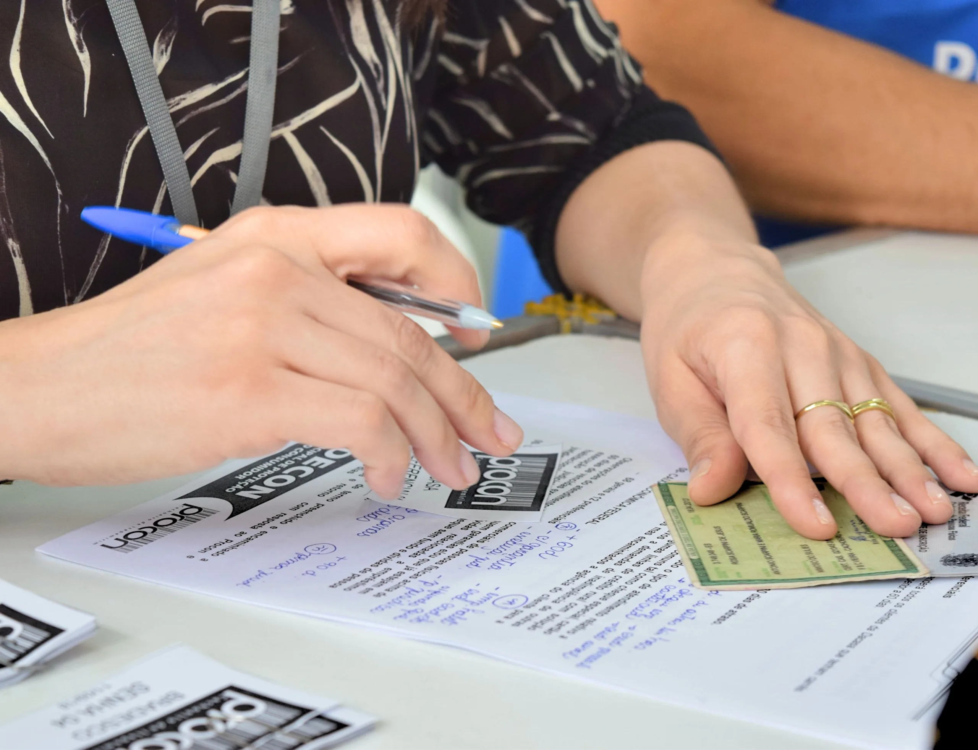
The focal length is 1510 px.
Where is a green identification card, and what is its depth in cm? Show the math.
Position in the image: (774, 545)
Opposite edges: (670, 529), (926, 568)
Apparent size = sqrt((926 - 670)^2 + (568 - 529)^2) = 259 px
True size: about 8.3 cm
Depth = focal length * true size / apparent size = 1510 * 8.3 / 259 = 48.4 cm
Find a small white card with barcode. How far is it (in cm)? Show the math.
Position in the image: (491, 490)
Opposite edges: (393, 502), (556, 472)
Apparent size = sqrt((556 - 393)^2 + (502 - 472)^2) = 166 px
True size: about 5.7 cm
Depth = focal length * true size / apparent size = 1510 * 5.7 / 166 = 51.8 cm
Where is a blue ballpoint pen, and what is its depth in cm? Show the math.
Position in the image: (187, 235)
Opposite edges: (81, 211), (501, 326)
Apparent size = sqrt((501 - 81)^2 + (326 - 211)^2) = 435 px
True size: about 14.6 cm
Depth = focal length * true size / apparent size = 1510 * 14.6 / 435 = 50.7 cm
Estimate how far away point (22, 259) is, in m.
0.56
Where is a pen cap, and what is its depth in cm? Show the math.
Position in the image: (136, 226)
Opposite edges: (81, 212), (192, 240)
Apparent size = sqrt((192 - 81)^2 + (240 - 212)^2) = 114 px
True size: about 3.9 cm
Depth = focal length * true size / apparent size = 1510 * 3.9 / 114 = 51.7 cm
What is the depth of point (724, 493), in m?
0.51
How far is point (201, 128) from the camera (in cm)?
60.5
